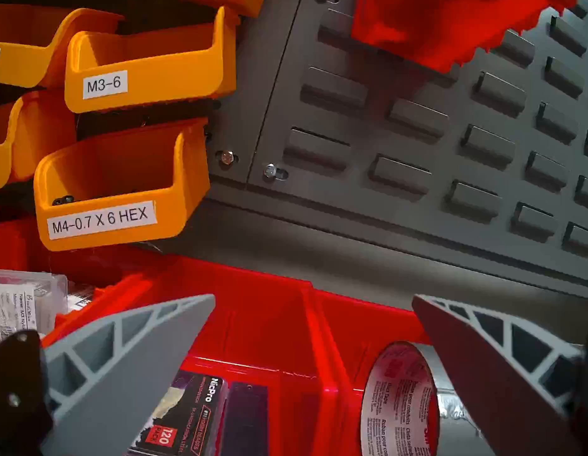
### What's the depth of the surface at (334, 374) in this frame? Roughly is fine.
It's about 5 inches away.

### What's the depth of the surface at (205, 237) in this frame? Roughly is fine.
It's about 11 inches away.

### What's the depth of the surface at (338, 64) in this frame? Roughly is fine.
It's about 9 inches away.

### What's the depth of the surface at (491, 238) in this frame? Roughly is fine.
It's about 10 inches away.

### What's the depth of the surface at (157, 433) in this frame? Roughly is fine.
It's about 5 inches away.

